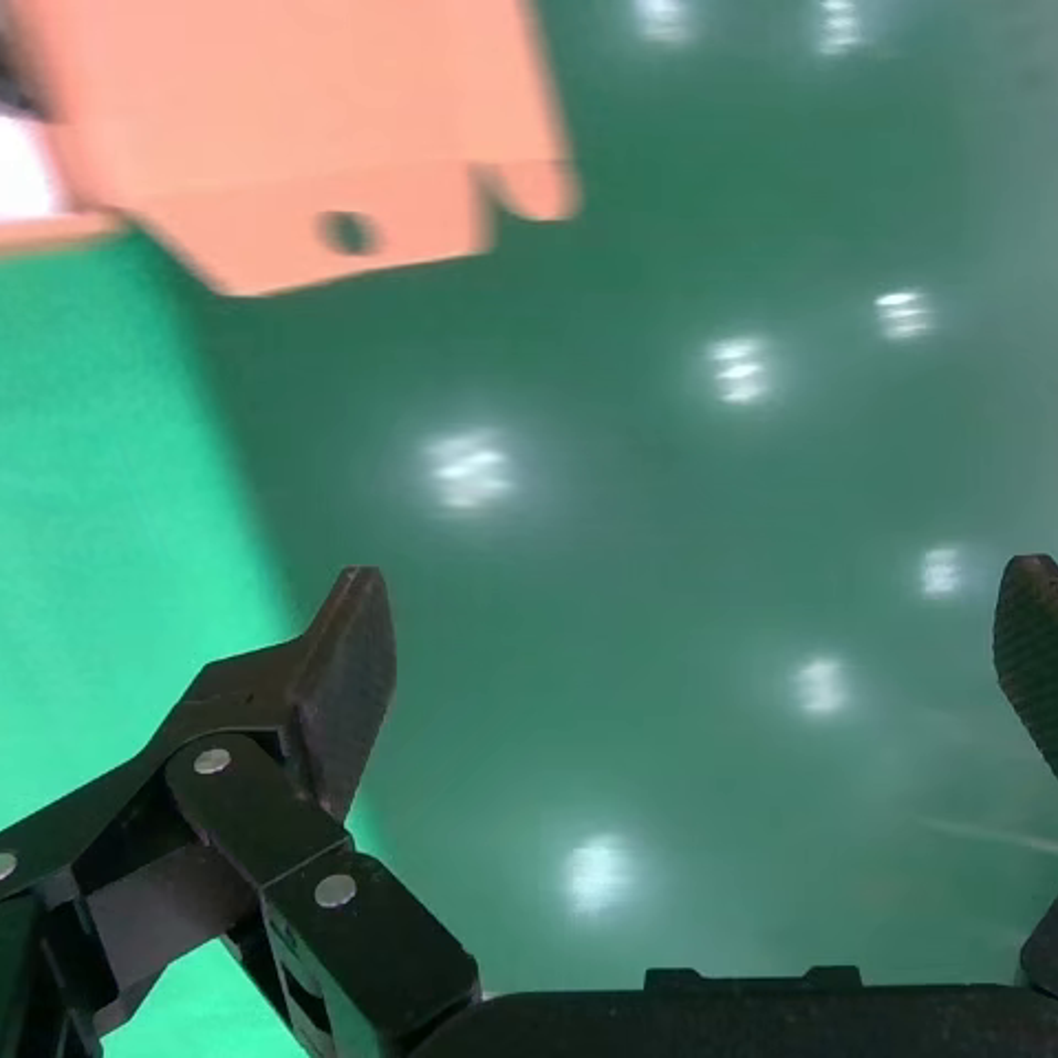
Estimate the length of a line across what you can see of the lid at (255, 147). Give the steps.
Actual size ~ 24.6 cm
Opposite edges: (51, 147), (563, 147)
Size in pixels = 563 - 51 = 512 px
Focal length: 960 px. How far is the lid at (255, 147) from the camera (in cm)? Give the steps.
Distance = focal length * actual size / size in pixels = 960 * 24.6 / 512 = 46.1 cm
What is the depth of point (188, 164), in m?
0.409
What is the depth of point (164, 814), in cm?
10.1
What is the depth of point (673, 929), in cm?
50.4
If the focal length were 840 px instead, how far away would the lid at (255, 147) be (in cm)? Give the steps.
Distance = focal length * actual size / size in pixels = 840 * 24.6 / 512 = 40.4 cm
